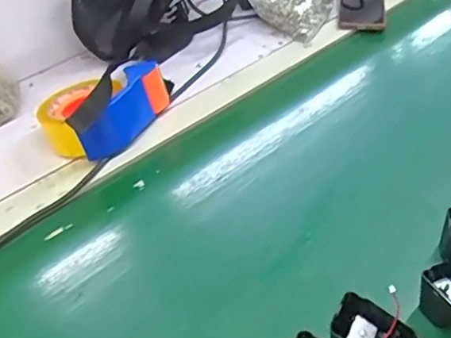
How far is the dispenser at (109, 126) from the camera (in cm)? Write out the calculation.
Edges: (45, 135), (172, 85)
Physical size: about 17.3 cm
Size in the image = sqrt((172 - 45)^2 + (135 - 85)^2) = 136 px
Focal length: about 550 px
Depth = focal length * physical size / size in the image = 550 * 17.3 / 136 = 70.0 cm
